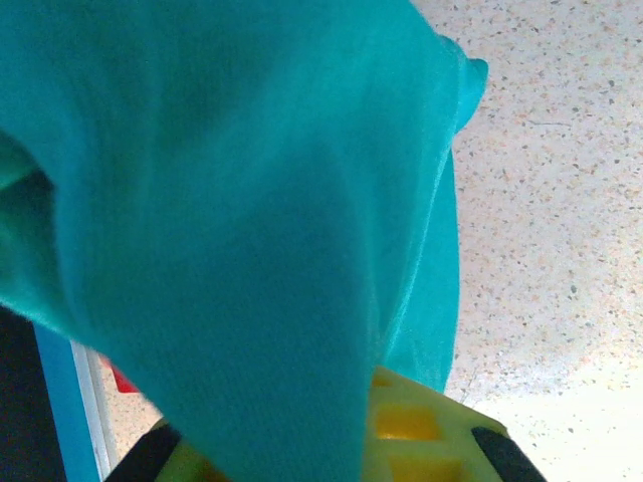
Prompt: What's the depth to point (x=455, y=412)? A rough figure will do.
Response: 0.07 meters

Prompt: distance camera point (x=437, y=20)
A rough figure will do.
Response: 0.27 meters

Prompt: Please tell me the depth of point (x=487, y=392) as seen from the camera. A rough figure will do.
Response: 0.29 meters

Prompt: Tell me if point (x=49, y=405) is farther away than point (x=579, y=417).
Response: yes

Prompt: Judging from the image, how far is point (x=589, y=242) from point (x=487, y=392)? A rough figure will do.
Response: 0.13 meters

Prompt: Give me the range from the camera to point (x=589, y=242). A rough figure will do.
Response: 0.27 meters

Prompt: Estimate the true distance between point (x=579, y=417) and point (x=455, y=412). A rough figure will do.
Response: 0.29 meters

